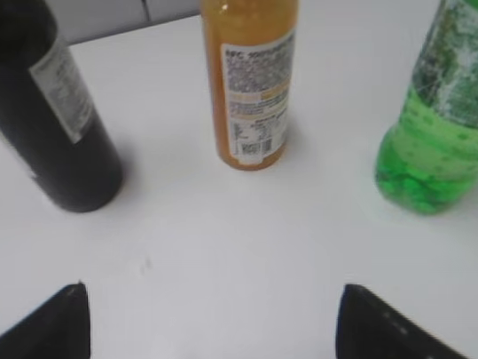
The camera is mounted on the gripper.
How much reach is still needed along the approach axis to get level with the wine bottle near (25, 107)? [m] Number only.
0.105
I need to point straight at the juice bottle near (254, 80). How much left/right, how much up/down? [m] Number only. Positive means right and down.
[0.023, -0.052]
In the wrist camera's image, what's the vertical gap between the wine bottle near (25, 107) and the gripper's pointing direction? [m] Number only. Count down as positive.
-0.042
